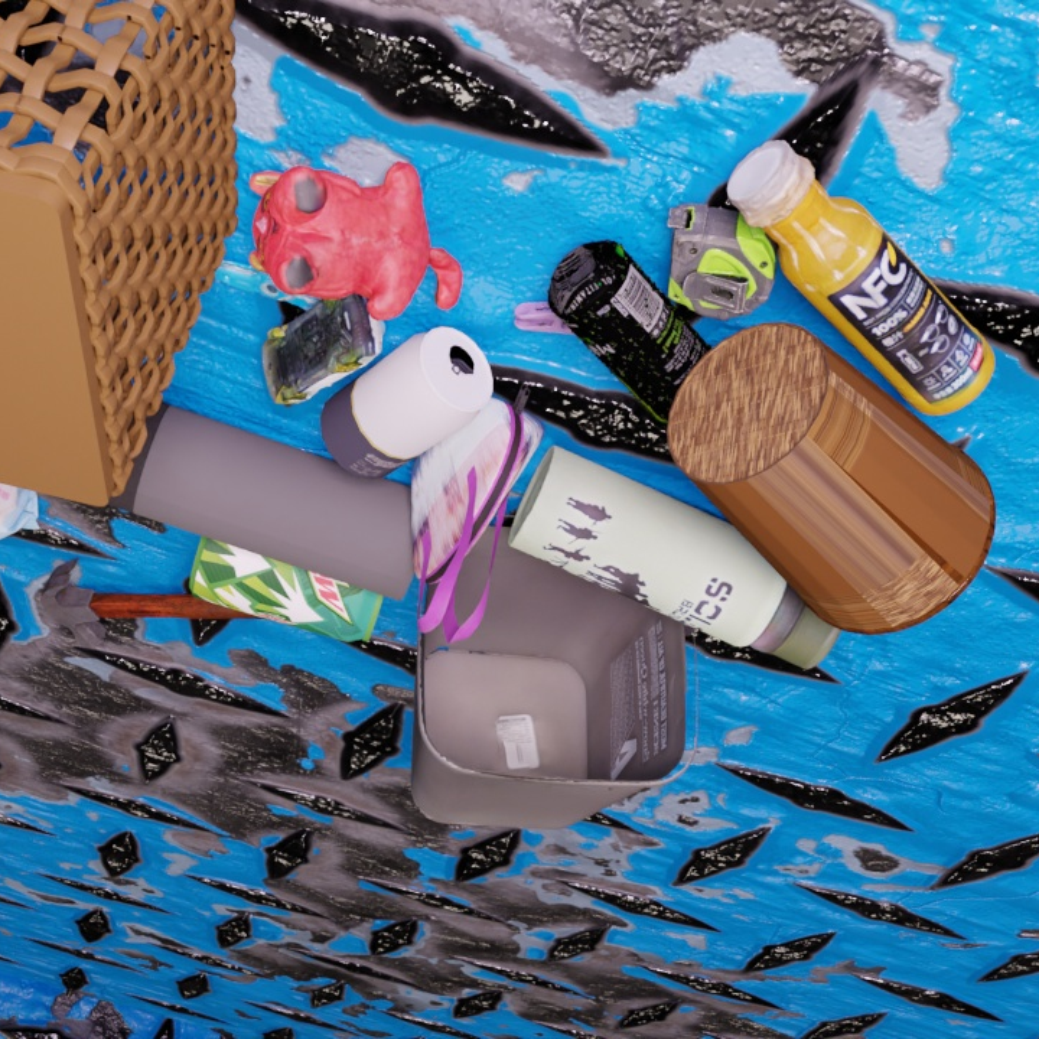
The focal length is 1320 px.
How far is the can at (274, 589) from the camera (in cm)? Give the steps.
Endpoints: (192, 564), (375, 625)
Physical size ≈ 15.0 cm
Apparent size = √((375 - 192)² + (625 - 564)²) = 193 px
Depth = focal length × physical size / apparent size = 1320 × 15.0 / 193 = 102.6 cm
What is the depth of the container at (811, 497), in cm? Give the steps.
Endpoints: (709, 351), (955, 597)
Physical size ≈ 20.0 cm
Apparent size = √((955 - 709)² + (597 - 351)²) = 348 px
Depth = focal length × physical size / apparent size = 1320 × 20.0 / 348 = 75.9 cm
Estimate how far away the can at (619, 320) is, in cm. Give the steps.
Endpoints: (564, 257), (684, 379)
Physical size ≈ 10.0 cm
Apparent size = √((684 - 564)² + (379 - 257)²) = 171 px
Depth = focal length × physical size / apparent size = 1320 × 10.0 / 171 = 77.2 cm
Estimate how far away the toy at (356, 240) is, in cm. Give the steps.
Endpoints: (250, 263), (458, 263)
Physical size ≈ 11.9 cm
Apparent size = 458 - 250 = 208 px
Depth = focal length × physical size / apparent size = 1320 × 11.9 / 208 = 75.5 cm
